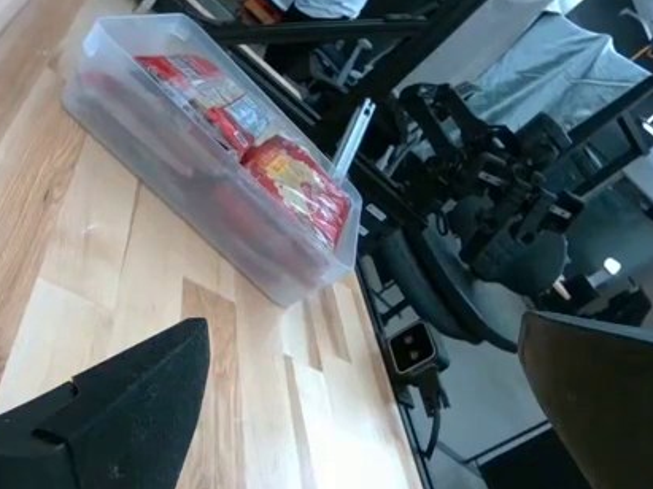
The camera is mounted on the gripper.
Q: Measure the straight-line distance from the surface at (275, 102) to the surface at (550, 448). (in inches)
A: Around 83.8 inches.
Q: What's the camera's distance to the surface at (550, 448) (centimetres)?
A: Around 224.7 centimetres.
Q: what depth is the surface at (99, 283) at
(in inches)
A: Around 11.0 inches.
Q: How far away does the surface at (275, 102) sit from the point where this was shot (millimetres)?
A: Around 761 millimetres.
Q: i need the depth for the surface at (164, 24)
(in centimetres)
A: Around 46.3 centimetres.
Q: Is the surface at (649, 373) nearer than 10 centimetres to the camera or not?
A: Yes.
